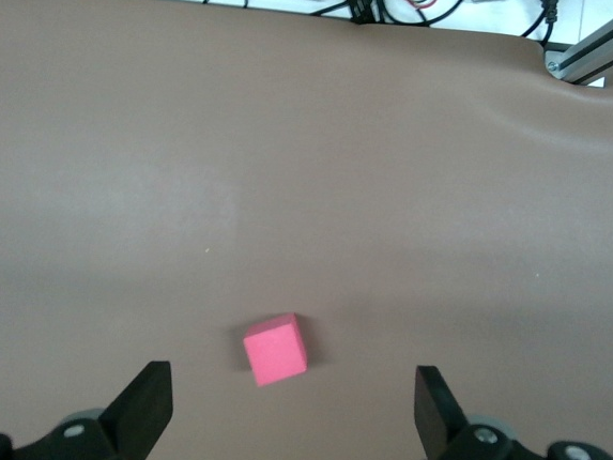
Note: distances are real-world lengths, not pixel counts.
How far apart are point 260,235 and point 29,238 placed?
29.8 centimetres

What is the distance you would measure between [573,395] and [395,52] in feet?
1.663

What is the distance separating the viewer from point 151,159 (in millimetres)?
538

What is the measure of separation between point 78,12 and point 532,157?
0.614 metres

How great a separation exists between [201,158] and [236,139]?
0.052m

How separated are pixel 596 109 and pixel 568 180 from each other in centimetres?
9.6

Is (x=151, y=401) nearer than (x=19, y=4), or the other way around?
(x=151, y=401)

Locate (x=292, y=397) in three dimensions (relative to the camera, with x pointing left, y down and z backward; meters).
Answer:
(0.018, 0.218, -0.538)

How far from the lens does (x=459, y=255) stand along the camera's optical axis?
1.745 ft

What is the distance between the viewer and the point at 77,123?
1.770 ft

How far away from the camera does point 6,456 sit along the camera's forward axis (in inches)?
3.92

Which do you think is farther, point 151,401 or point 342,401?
point 342,401

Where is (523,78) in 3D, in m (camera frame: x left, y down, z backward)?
(-0.279, -0.194, -0.520)

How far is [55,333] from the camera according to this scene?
21.37 inches

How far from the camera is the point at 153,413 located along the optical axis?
0.446 feet

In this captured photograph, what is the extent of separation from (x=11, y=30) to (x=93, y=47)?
0.106m

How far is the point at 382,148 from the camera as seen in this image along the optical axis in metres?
0.532

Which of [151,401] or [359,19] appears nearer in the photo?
[151,401]

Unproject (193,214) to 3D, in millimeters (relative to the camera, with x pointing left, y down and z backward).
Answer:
(145, -20, -538)

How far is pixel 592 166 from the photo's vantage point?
1.723 ft

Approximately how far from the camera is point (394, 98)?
531mm
